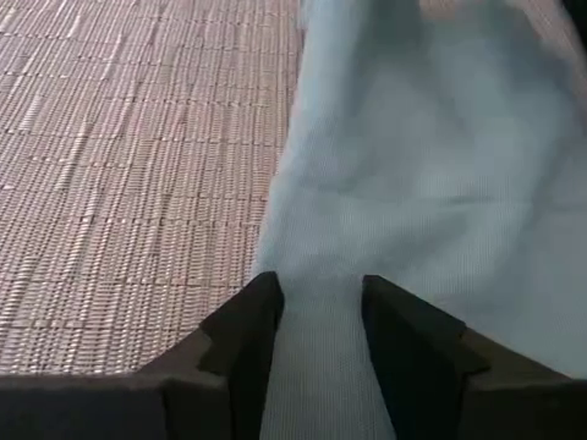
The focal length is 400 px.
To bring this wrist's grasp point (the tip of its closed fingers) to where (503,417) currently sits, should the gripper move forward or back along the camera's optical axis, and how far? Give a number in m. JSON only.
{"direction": "back", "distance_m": 0.060}

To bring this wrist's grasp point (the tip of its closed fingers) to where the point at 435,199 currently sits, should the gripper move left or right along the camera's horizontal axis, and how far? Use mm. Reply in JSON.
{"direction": "right", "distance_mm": 40}

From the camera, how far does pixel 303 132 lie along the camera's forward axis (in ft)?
0.46

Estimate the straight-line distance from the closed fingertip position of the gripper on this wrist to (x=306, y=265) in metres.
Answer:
0.009

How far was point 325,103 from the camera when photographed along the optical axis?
0.480ft

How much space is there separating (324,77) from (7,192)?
11.5 cm

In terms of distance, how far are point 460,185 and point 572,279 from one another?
44 millimetres

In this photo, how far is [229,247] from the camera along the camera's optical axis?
4.67 inches

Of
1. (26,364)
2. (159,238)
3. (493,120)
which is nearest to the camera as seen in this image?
(26,364)

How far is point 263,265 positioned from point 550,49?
7.07 inches

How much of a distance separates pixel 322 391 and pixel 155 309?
4.9cm

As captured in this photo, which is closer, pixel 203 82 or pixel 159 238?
pixel 159 238

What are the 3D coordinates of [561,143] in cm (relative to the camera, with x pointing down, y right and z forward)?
(-2.9, 10.3, 15.4)

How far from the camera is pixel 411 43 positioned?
17.2cm

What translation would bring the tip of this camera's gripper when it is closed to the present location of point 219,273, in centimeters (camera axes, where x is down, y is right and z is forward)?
(-0.5, -2.8, 0.4)

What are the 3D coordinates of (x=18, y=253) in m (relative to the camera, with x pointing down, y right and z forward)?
(0.010, -0.079, 0.110)

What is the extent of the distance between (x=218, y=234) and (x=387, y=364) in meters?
0.06

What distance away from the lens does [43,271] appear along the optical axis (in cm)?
10.8

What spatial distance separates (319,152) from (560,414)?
0.354 feet

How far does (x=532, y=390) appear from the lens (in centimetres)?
4.5

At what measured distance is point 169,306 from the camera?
0.11 metres

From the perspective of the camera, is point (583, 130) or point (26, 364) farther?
point (583, 130)

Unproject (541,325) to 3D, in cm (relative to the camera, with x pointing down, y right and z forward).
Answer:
(3.0, 7.1, 11.4)

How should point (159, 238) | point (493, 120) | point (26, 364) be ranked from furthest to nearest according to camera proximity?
point (493, 120)
point (159, 238)
point (26, 364)

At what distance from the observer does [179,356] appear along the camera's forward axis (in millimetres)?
62

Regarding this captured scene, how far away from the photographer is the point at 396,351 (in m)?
0.08
